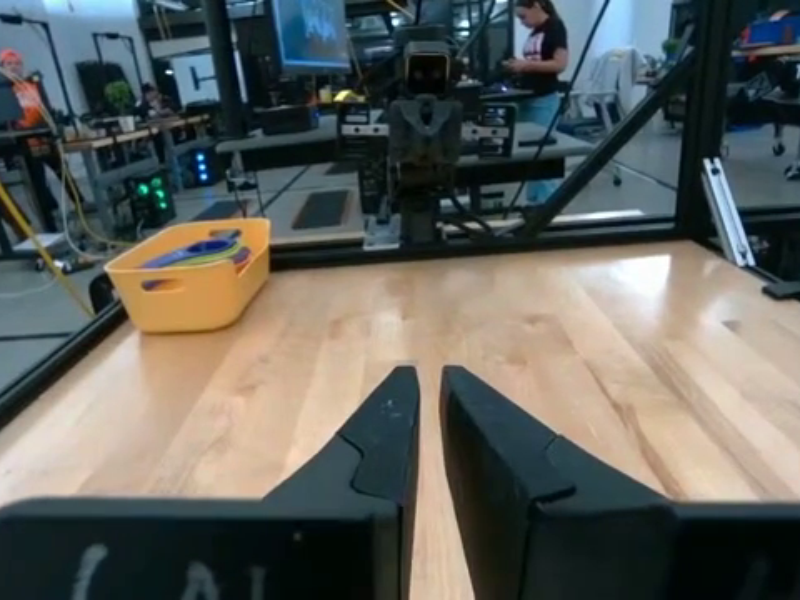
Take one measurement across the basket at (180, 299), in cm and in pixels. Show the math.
Physical span ≈ 18.1 cm
Opposite edges: (113, 281), (267, 272)
Apparent span = √((267 - 113)² + (281 - 272)²) = 154 px
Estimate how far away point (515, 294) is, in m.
0.60
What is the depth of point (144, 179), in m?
4.68
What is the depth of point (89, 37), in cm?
429.3
